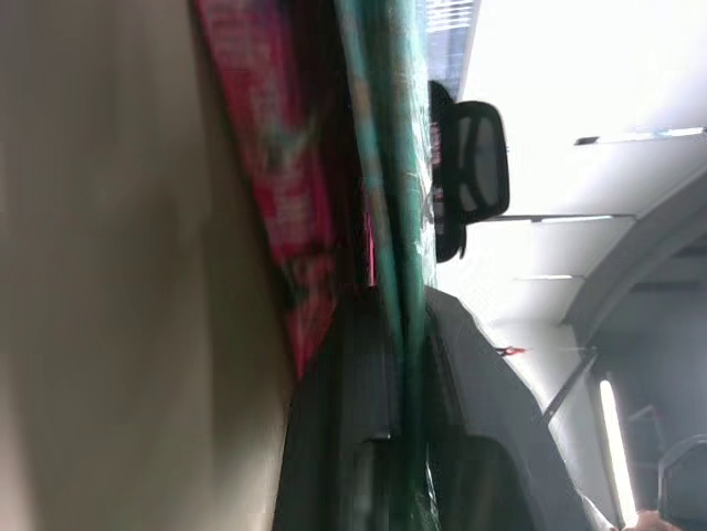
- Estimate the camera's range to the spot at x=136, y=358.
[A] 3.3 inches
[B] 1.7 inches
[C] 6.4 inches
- A
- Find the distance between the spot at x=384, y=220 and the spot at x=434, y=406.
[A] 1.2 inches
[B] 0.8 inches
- A
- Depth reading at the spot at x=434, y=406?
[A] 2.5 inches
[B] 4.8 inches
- A
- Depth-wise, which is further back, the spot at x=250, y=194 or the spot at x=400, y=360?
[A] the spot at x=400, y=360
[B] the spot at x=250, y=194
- B
